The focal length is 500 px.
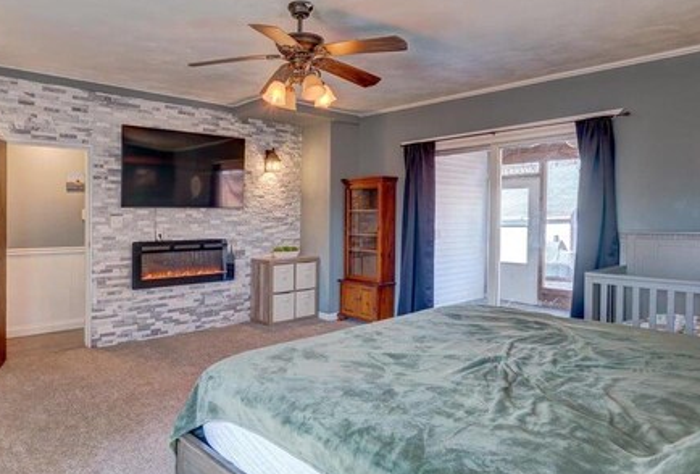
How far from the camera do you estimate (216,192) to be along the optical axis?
543cm

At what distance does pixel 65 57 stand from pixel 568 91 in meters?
4.33

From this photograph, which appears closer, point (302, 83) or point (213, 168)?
point (302, 83)

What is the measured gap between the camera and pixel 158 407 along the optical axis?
3.34 metres

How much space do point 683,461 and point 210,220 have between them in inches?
192

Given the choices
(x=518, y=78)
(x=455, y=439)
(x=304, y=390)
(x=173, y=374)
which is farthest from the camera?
(x=518, y=78)

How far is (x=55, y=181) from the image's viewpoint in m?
5.23

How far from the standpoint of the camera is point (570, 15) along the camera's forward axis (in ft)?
10.6

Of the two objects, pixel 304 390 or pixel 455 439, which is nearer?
pixel 455 439

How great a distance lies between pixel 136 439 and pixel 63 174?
369 centimetres

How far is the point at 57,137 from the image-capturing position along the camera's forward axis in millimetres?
4271

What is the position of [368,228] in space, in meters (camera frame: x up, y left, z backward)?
(0.12, -0.19, -6.17)

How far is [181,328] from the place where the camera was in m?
5.25

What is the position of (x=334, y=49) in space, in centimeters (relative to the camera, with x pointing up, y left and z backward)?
(104, 10, -269)

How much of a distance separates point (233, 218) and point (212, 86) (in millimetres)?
1624

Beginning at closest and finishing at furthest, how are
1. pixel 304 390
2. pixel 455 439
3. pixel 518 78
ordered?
pixel 455 439 → pixel 304 390 → pixel 518 78

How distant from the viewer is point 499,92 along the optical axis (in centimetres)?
507

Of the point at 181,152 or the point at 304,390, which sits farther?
the point at 181,152

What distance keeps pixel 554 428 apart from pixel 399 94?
4.18 meters

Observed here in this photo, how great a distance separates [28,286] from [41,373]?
5.35 ft

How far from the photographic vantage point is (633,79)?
14.1 ft

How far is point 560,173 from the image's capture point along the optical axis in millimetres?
4996

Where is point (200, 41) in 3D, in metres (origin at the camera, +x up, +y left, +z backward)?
(1.41, 1.08, -3.37)
